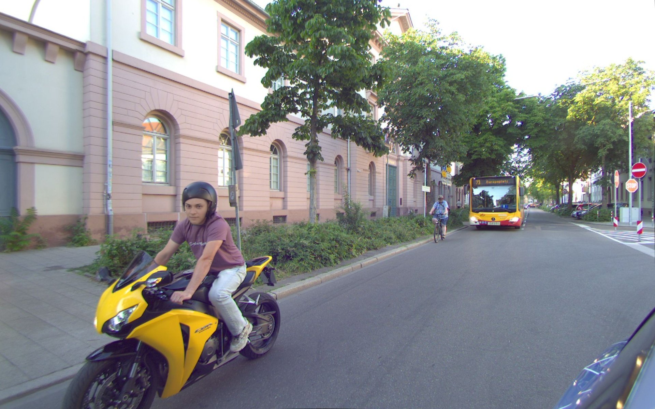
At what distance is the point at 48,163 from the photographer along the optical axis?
9.00 m

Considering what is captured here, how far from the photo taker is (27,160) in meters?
8.60

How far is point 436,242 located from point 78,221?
38.9 feet

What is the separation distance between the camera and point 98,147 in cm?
964

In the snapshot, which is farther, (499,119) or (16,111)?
(499,119)

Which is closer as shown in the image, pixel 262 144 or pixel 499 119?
pixel 262 144

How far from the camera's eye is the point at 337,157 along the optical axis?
2218 cm

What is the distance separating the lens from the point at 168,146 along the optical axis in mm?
11950

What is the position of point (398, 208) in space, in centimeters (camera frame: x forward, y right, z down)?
(3125, 696, 67)

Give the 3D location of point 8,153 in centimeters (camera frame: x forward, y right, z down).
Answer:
(845, -786, -113)

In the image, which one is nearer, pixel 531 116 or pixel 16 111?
pixel 16 111

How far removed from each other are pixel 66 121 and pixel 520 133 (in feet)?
106

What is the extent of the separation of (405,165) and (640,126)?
17.0m

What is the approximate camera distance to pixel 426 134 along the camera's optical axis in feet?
59.1

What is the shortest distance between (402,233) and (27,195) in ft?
37.6

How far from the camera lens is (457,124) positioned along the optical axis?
67.2 ft

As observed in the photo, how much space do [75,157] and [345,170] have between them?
15.5 m

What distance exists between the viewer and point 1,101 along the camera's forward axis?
26.9ft

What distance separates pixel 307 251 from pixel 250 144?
8.53m

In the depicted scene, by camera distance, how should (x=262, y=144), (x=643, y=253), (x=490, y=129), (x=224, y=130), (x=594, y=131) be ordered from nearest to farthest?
1. (x=643, y=253)
2. (x=224, y=130)
3. (x=262, y=144)
4. (x=594, y=131)
5. (x=490, y=129)

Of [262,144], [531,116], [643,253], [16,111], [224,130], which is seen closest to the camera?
[16,111]

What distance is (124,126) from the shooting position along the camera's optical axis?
10232 millimetres

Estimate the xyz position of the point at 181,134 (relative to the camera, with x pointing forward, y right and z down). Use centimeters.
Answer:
(1188, -496, -222)
